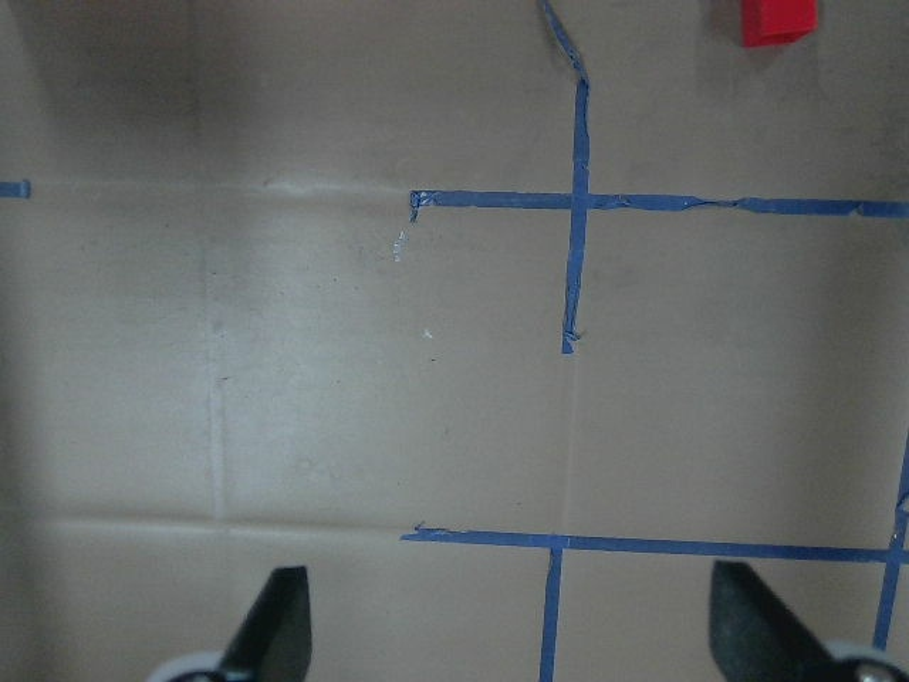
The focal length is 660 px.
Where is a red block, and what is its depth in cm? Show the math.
Pixel: (771, 22)
Endpoints: (743, 23), (817, 23)
Size in pixels = 817 − 743 = 74 px
Actual size ≈ 4.2 cm
Distance from the camera = focal length × actual size / size in pixels = 660 × 4.2 / 74 = 37.5 cm
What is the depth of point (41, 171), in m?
0.446
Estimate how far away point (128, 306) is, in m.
0.461
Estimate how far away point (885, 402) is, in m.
0.447
